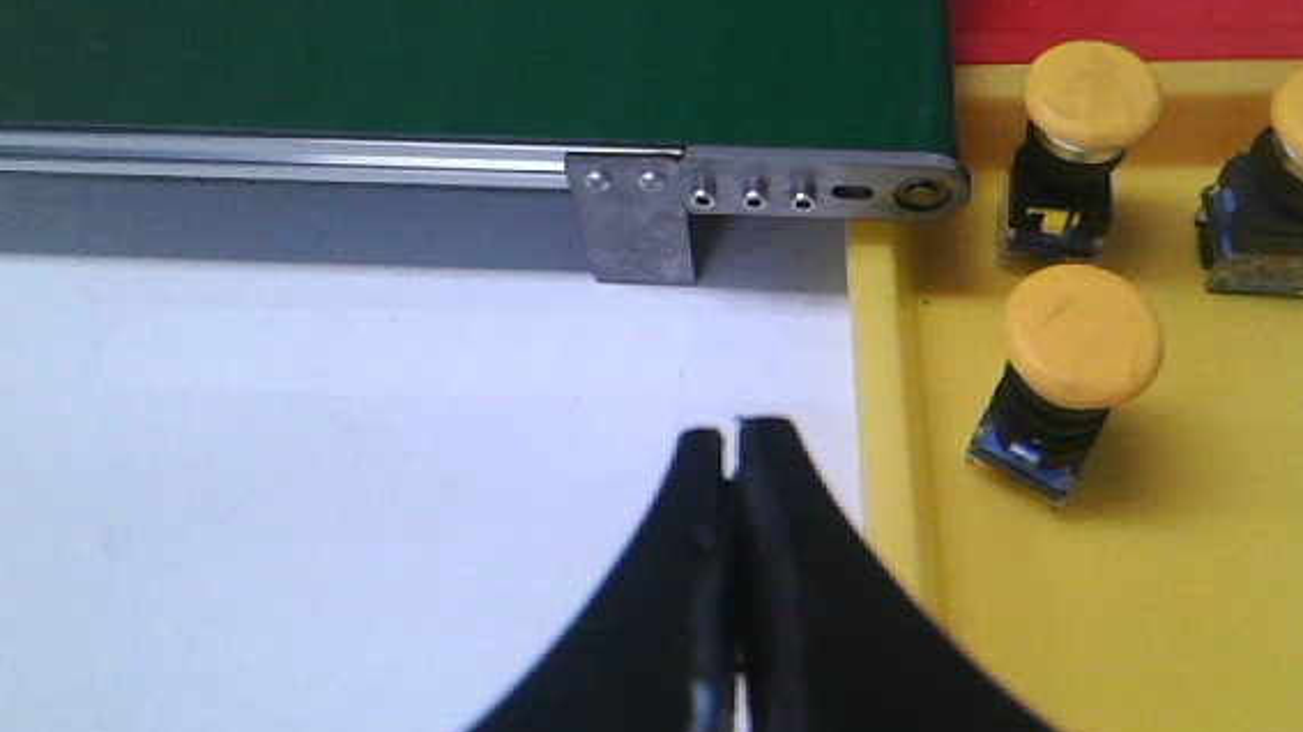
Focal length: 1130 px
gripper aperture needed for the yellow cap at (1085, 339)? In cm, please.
About 3.6 cm.
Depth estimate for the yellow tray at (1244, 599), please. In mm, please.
About 308 mm.
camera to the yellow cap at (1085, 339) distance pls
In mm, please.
About 270 mm.
